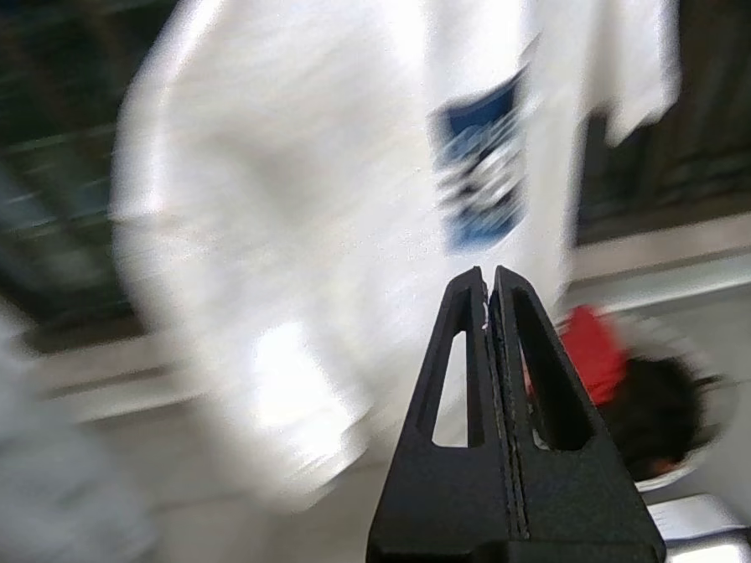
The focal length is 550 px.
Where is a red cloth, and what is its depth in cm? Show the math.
Location: (593, 346)
Edges: (574, 309), (615, 390)
Apparent span = sqrt((615 - 574)**2 + (390 - 309)**2) = 91 px
Actual span ~ 17.9 cm
Depth = focal length * actual span / apparent span = 550 * 17.9 / 91 = 108.2 cm
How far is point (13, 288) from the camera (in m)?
1.24
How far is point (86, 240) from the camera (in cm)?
114.7
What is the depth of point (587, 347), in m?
1.09
